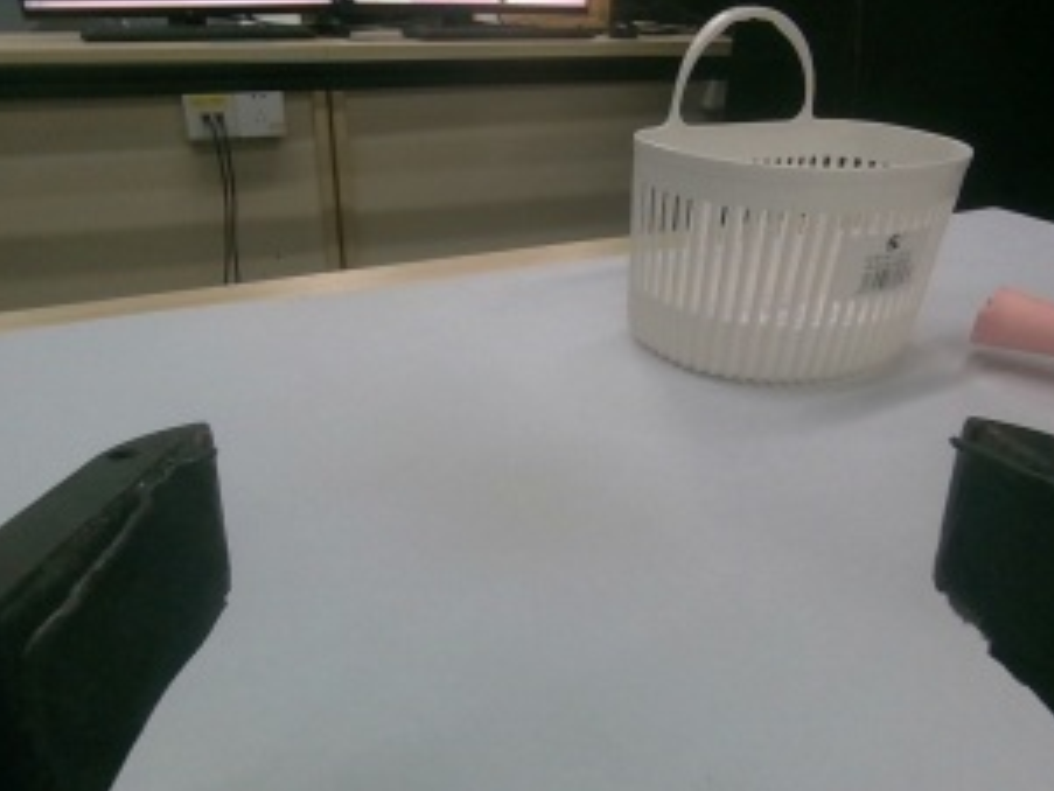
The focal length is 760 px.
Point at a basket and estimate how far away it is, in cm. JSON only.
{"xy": [789, 208], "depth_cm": 30.7}
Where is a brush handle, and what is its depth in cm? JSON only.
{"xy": [1020, 323], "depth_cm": 35.9}
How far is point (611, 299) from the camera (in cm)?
43.9
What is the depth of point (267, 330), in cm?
39.5
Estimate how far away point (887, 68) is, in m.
1.28
